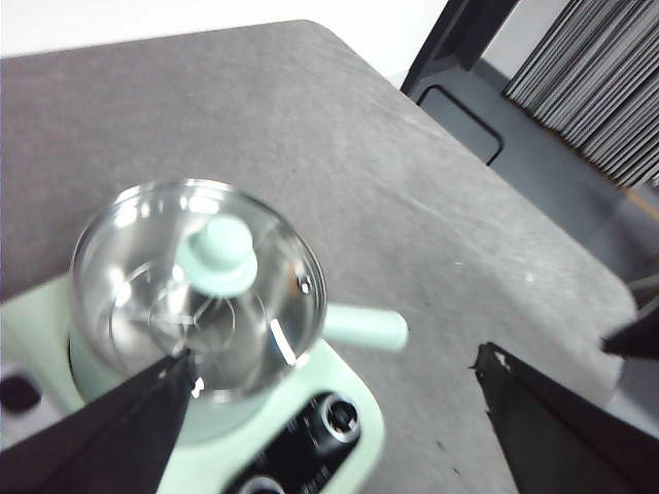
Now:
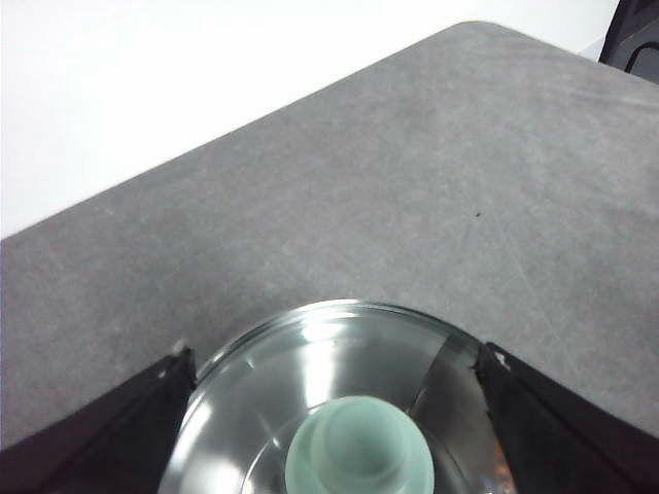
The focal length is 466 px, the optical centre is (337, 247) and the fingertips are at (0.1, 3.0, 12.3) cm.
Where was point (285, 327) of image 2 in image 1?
[176, 191]
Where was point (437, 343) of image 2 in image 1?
[272, 224]
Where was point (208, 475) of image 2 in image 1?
[111, 271]
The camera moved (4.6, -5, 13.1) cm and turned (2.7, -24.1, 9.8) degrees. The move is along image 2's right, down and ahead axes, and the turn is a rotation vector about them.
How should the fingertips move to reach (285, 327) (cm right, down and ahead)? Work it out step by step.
In image 1: (176, 191)
Lens distortion: small
Without the rotation = (176, 191) rotated by (-2.7, 24.1, -9.8) degrees = (373, 226)
Parallax in y = 226 - 327 = -101 px
Pixels from centre = 226 - 247 = -21 px
Depth = (focal length * move down - pixels from centre * move ahead) / parallax = (466 * (-5) - (-21) * 13.1) / (-101) = (-2330 - (-275.1)) / (-101) = -2054.9 / (-101) = 20.3 cm
Right of the camera = (x - centre x) * depth / focal length = (285 - 337) * 20.3 / 466 = -2.3 cm
Down from the camera = (y - centre y) * depth / focal length = (327 - 247) * 20.3 / 466 = 3.5 cm
From the fingertips = (right, down, depth) - fingertips = (-2.3, 3.5, 20.3) - (0.1, 3.0, 12.3) = (-2.4, 0.5, 8.0) cm
Between the fingers? no
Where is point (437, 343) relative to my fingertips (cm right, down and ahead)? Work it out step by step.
In image 1: (272, 224)
Lens distortion: small
Without the rotation = (272, 224) rotated by (-2.7, 24.1, -9.8) degrees = (470, 240)
Parallax in y = 240 - 343 = -103 px
Pixels from centre = 240 - 247 = -7 px
Depth = (focal length * move down - pixels from centre * move ahead) / parallax = (466 * (-5) - (-7) * 13.1) / (-103) = (-2330 - (-91.7)) / (-103) = -2238.3 / (-103) = 21.7 cm
Right of the camera = (x - centre x) * depth / focal length = (437 - 337) * 21.7 / 466 = 4.7 cm
Down from the camera = (y - centre y) * depth / focal length = (343 - 247) * 21.7 / 466 = 4.5 cm
From the fingertips = (right, down, depth) - fingertips = (4.7, 4.5, 21.7) - (0.1, 3.0, 12.3) = (4.6, 1.5, 9.4) cm
Between the fingers? no
